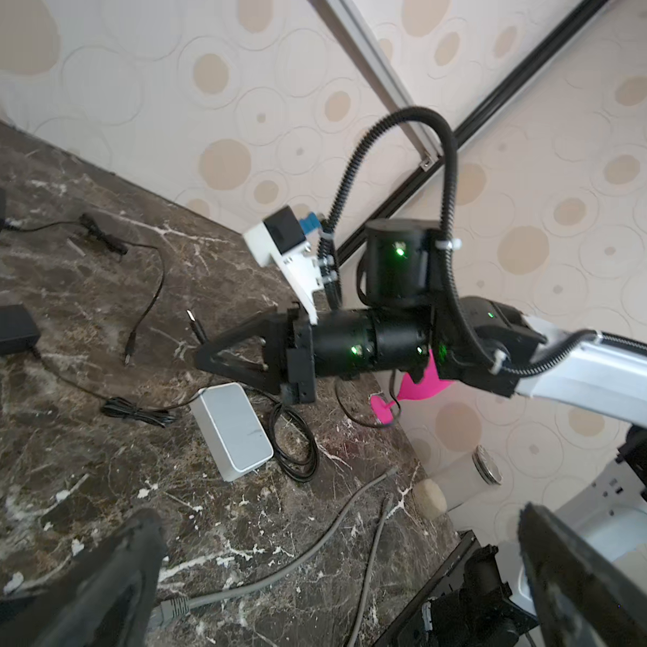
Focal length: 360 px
(1) To pick up the white box at 222,410, how wide is it across? A rough figure will do.
Solution: 7 cm
(2) Camera-to-white box at 222,410 range? A rough figure will do.
Solution: 44 cm
